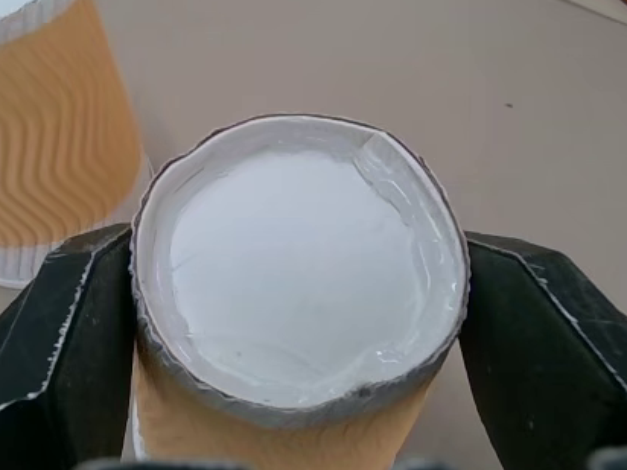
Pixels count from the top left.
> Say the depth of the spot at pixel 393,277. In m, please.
Estimated at 0.090 meters.
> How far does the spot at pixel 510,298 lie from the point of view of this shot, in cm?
I'd estimate 8.5 centimeters.
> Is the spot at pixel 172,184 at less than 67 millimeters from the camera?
no
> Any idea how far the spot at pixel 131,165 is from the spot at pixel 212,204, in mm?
I'd say 84 millimeters.
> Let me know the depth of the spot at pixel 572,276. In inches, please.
Around 3.1 inches.
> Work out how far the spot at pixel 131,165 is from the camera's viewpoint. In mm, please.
Somewhere near 168 millimeters.
